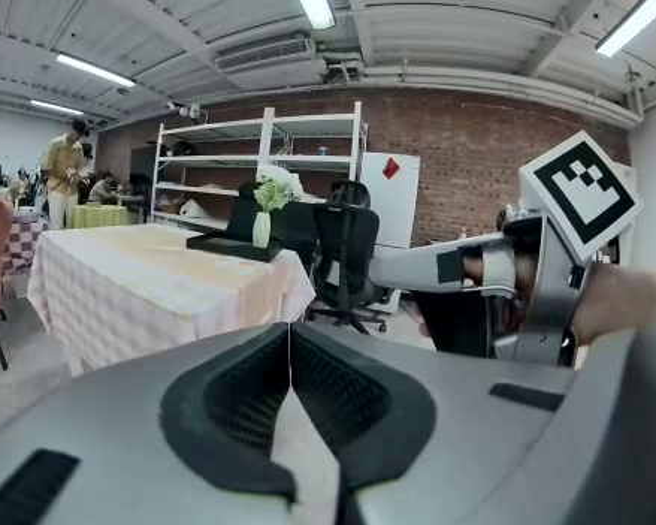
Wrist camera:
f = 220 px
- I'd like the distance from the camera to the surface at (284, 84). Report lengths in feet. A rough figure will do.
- From where the picture was taken, the surface at (284, 84) is about 8 ft away.
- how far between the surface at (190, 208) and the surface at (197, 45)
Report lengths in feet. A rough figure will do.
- The direct distance between the surface at (190, 208) and the surface at (197, 45) works out to 7 ft.
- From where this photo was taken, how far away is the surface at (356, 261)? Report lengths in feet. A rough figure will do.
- In this image, the depth of the surface at (356, 261) is roughly 5 ft.
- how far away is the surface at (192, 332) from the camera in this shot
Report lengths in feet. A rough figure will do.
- The camera's distance to the surface at (192, 332) comes out to 1 ft.
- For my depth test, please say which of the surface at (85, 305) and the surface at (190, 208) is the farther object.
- Looking at the surface at (85, 305) and the surface at (190, 208), the one further back is the surface at (190, 208).
